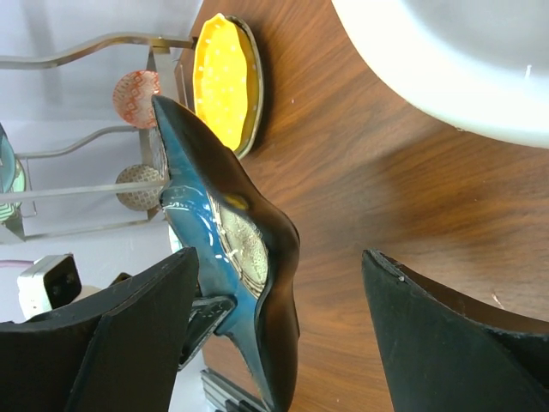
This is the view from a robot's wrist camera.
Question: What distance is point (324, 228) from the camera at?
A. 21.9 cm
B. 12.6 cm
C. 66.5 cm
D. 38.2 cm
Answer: D.

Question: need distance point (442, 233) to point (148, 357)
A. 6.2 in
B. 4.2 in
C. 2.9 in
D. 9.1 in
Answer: D.

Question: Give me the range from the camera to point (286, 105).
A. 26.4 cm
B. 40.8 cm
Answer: B.

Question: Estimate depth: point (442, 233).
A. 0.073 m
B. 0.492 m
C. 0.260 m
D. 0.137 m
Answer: C.

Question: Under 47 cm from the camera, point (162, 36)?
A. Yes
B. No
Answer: B.

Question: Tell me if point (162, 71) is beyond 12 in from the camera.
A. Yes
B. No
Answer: A.

